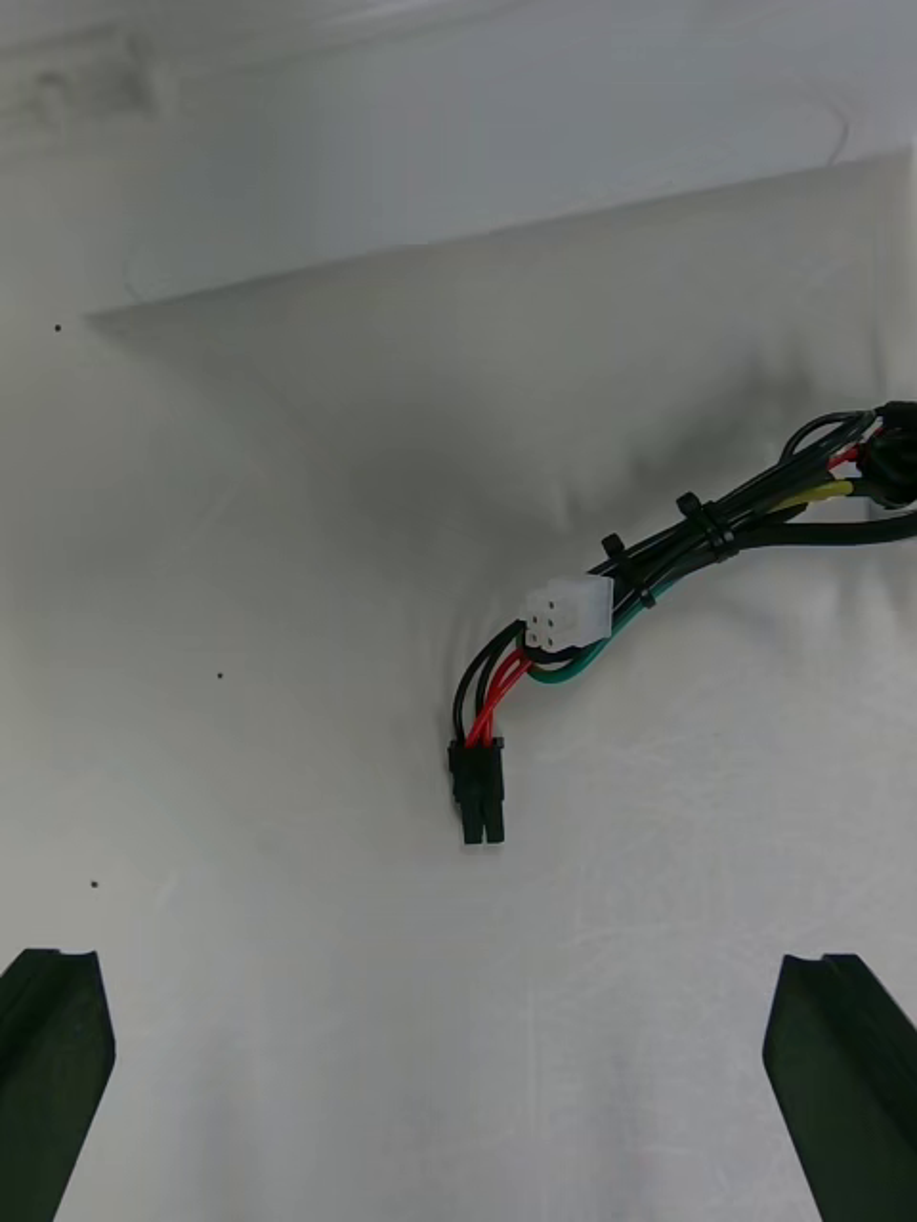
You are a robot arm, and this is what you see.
| the small black plug at pixel (476, 783) tip-to-tip length | 25 millimetres |
| true distance the small black plug at pixel (476, 783) to the white connector at pixel (564, 613) | 55 millimetres |
| width of the small black plug at pixel (476, 783) in scene | 13 millimetres |
| required jaw opening for the white connector at pixel (564, 613) | 15 millimetres |
